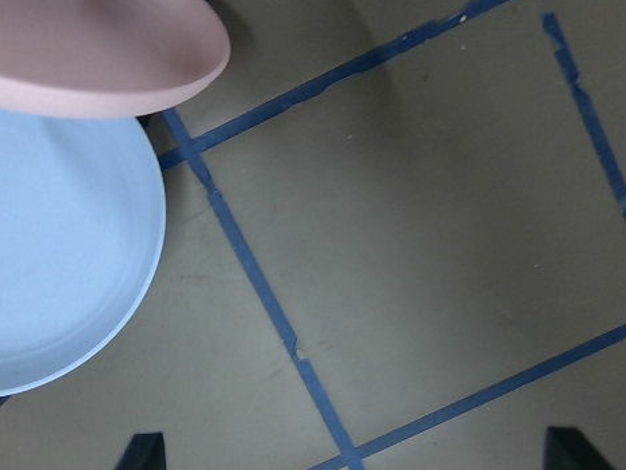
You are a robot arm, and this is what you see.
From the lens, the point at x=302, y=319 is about 0.412 meters away.
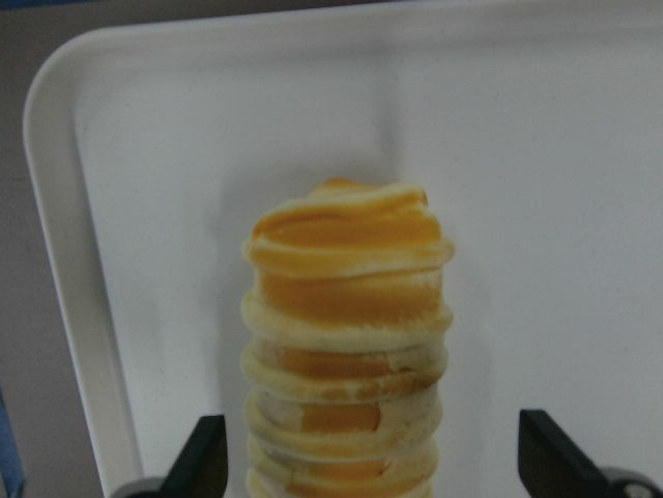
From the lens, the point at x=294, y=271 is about 0.136 meters away.
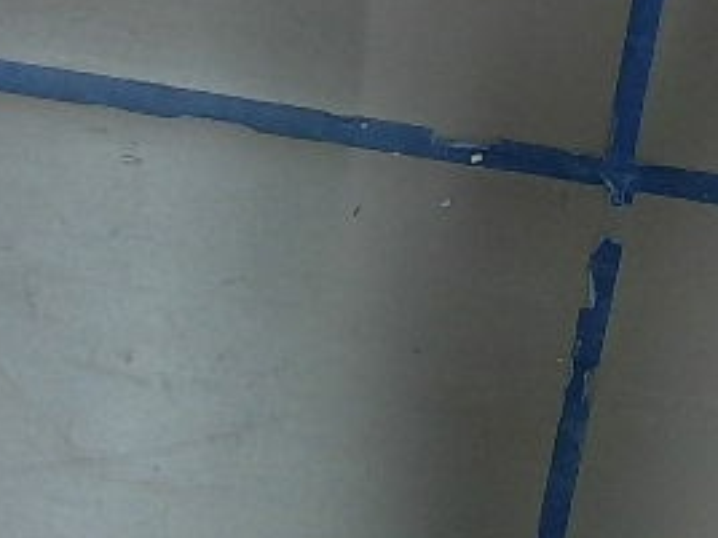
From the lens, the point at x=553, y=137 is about 0.403 meters away.
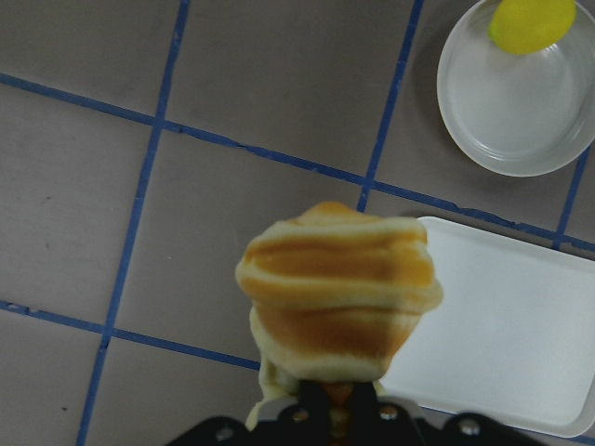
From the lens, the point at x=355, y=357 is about 0.121 meters away.
